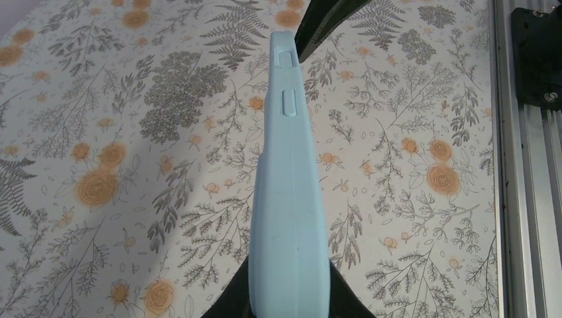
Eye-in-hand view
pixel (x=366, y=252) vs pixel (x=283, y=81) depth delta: 0.198 meters
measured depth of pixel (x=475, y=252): 0.305 meters
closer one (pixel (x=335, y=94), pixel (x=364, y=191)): pixel (x=364, y=191)
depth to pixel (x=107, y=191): 0.320 meters
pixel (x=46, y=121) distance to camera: 0.356 meters
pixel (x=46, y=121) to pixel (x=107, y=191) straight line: 0.135 meters
